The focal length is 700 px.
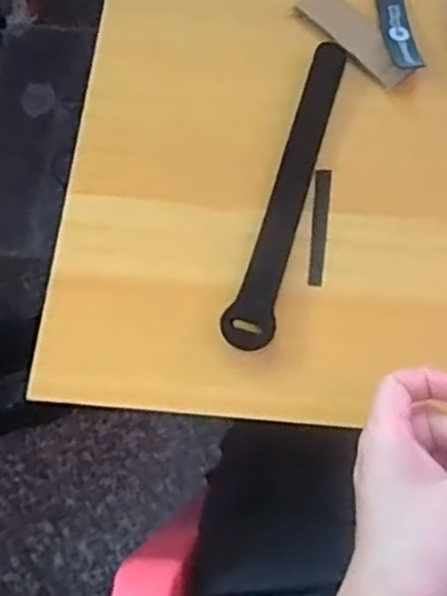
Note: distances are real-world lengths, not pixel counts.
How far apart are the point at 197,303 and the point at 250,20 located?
0.666ft

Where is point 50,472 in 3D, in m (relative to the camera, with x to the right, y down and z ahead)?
(-0.207, 0.206, 0.915)

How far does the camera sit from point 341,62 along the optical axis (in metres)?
0.434

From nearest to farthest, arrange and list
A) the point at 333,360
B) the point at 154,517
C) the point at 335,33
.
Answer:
the point at 333,360 < the point at 335,33 < the point at 154,517

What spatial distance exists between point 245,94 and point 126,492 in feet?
1.961

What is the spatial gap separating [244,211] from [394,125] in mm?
111

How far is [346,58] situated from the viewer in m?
0.436

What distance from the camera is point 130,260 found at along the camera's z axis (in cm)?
41.7

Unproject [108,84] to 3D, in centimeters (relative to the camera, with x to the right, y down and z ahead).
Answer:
(-7.6, -14.1, 45.6)

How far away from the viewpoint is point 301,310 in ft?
1.339

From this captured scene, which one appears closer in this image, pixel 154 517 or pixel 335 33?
pixel 335 33

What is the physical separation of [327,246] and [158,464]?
55.3cm

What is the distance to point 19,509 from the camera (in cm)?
91.3

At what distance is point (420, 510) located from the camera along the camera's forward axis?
297 mm

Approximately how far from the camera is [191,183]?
1.416 feet

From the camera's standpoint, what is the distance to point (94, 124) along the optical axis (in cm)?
44.9

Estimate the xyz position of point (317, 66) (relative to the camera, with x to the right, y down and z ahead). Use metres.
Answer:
(0.060, -0.150, 0.435)

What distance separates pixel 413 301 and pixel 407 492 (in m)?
0.124

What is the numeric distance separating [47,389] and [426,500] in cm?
21.8

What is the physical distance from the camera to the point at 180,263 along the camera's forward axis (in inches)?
16.33

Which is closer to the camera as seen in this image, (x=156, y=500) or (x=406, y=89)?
(x=406, y=89)

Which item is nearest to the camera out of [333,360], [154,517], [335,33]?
[333,360]

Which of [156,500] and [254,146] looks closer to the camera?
[254,146]
